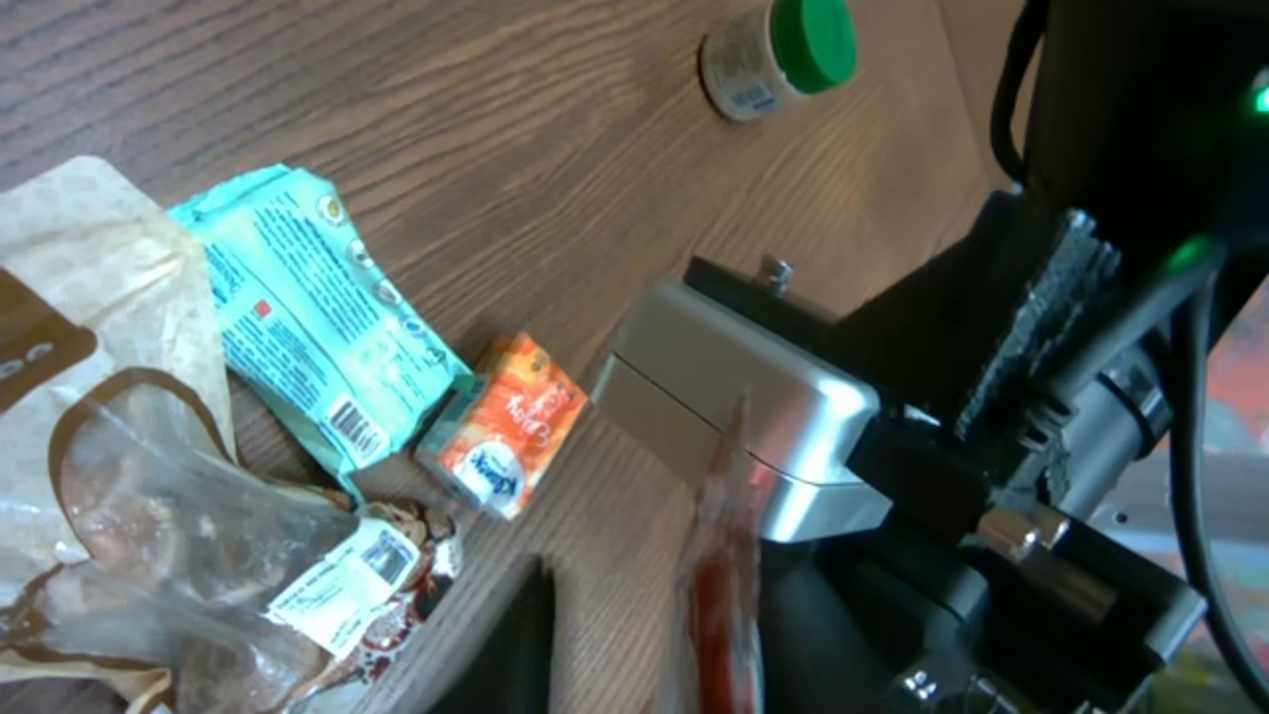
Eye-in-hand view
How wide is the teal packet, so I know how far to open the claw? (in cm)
6.3 centimetres

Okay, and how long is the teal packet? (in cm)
11.8 centimetres

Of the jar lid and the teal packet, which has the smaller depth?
the teal packet

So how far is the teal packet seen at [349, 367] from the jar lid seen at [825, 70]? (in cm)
33.4 centimetres

